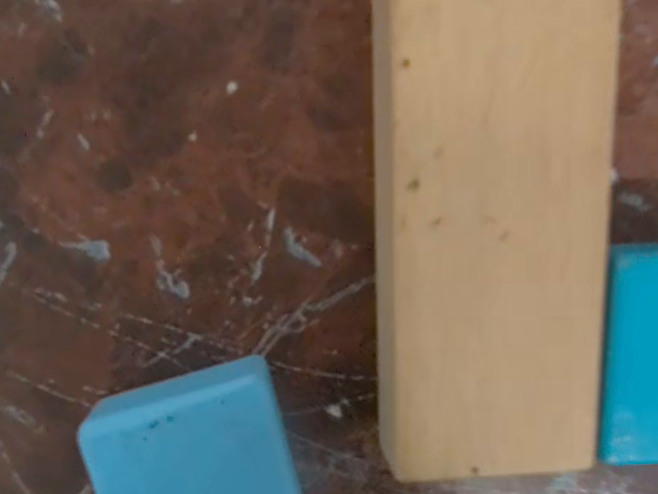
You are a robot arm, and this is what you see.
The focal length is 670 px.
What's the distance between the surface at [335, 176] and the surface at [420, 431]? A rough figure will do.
about 4 cm

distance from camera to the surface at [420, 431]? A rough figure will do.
about 10 cm

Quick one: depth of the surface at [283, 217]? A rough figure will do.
about 11 cm

